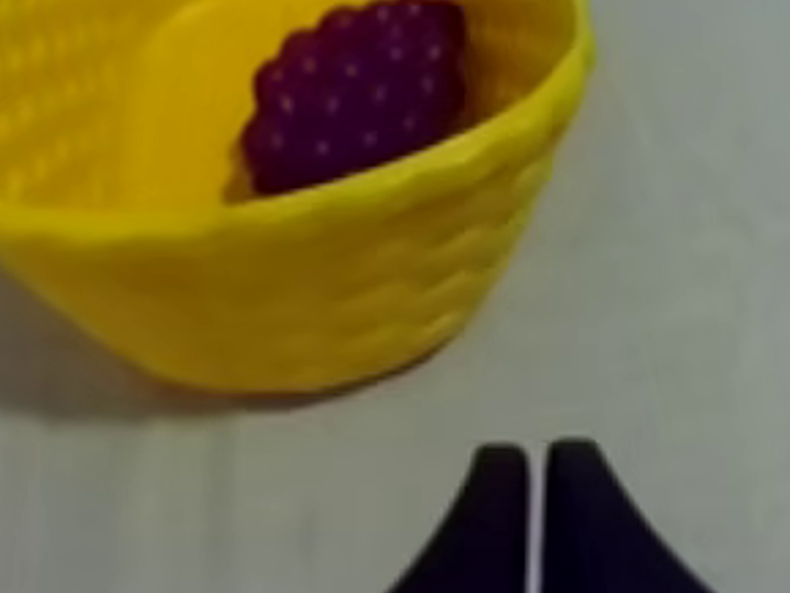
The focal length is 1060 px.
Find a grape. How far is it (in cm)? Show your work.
Location: (353, 88)
Edges: (251, 116), (464, 58)
Apparent span = √((464 − 251)² + (116 − 58)²) = 221 px
Actual span ≈ 8.0 cm
Depth = focal length × actual span ÷ apparent span = 1060 × 8.0 ÷ 221 = 38.4 cm
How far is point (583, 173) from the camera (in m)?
0.39
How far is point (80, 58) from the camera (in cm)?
38.0
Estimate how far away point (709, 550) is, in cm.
31.1
